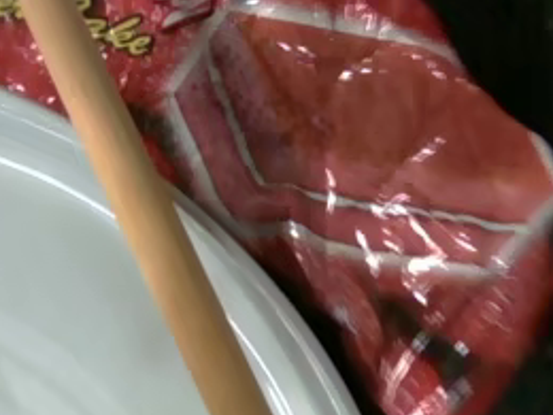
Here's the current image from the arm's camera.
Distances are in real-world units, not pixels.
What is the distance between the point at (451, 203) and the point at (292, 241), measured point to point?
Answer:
~25 mm
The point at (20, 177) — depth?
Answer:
~112 mm
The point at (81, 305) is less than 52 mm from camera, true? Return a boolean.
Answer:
false
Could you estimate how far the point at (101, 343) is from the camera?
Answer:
~115 mm
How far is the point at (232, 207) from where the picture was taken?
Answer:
~109 mm
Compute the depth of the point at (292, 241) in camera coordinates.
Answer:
~108 mm
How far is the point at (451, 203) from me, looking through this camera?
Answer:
~105 mm
